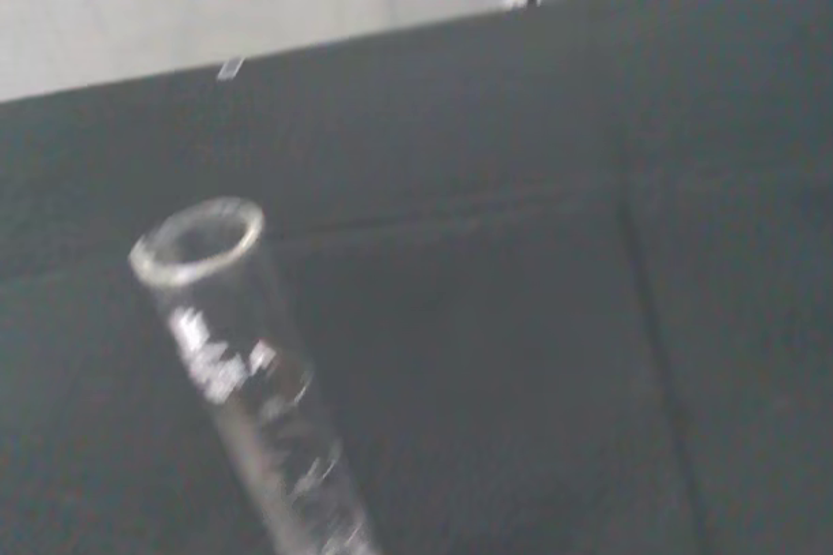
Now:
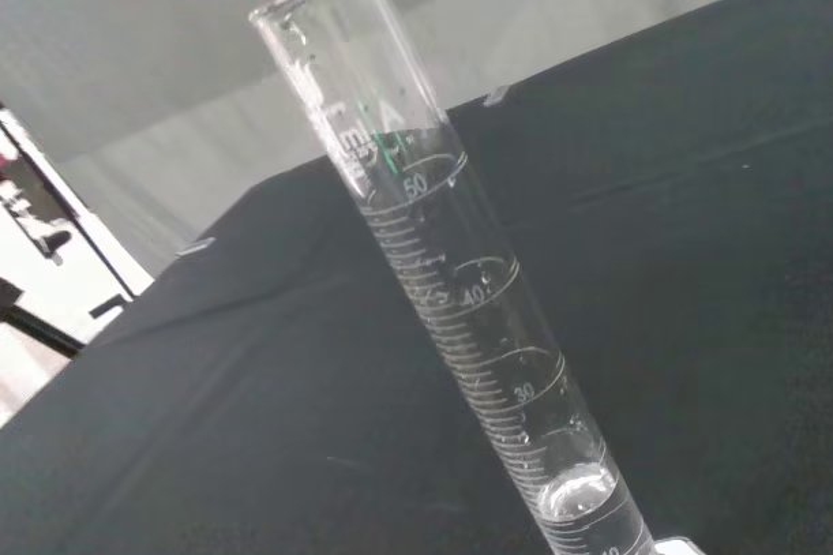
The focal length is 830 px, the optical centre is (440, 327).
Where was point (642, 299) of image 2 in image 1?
[378, 350]
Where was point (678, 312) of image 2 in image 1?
[408, 370]
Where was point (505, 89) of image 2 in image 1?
[239, 62]
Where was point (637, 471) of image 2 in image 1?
[374, 525]
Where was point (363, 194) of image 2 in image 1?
[225, 399]
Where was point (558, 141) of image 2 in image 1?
[295, 147]
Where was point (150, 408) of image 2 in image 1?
out of view
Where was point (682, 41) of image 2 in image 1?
[412, 63]
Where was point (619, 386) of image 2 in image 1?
[359, 439]
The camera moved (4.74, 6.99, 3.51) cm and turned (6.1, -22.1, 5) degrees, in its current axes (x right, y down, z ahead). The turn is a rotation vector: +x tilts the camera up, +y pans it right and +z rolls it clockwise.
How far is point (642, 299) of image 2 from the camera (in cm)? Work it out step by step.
In image 1: (378, 350)
Lens distortion: small
With the camera's turn undone = (378, 350) rotated by (-6.1, 22.1, -5) degrees = (714, 434)
Parallax in y = 434 - 299 = 135 px
Pixels from centre = 434 - 327 = 107 px
Depth = (focal length * move down - pixels from centre * move ahead) / parallax = (830 * 6.99 - 107 * 3.51) / 135 = (5801.7 - 375.57) / 135 = 5426.13 / 135 = 40.2 cm
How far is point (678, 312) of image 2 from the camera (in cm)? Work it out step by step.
In image 1: (408, 370)
Lens distortion: small
With the camera's turn undone = (408, 370) rotated by (-6.1, 22.1, -5) degrees = (750, 454)
Parallax in y = 454 - 312 = 142 px
Pixels from centre = 454 - 327 = 127 px
Depth = (focal length * move down - pixels from centre * move ahead) / parallax = (830 * 6.99 - 127 * 3.51) / 142 = (5801.7 - 445.77) / 142 = 5355.93 / 142 = 37.7 cm
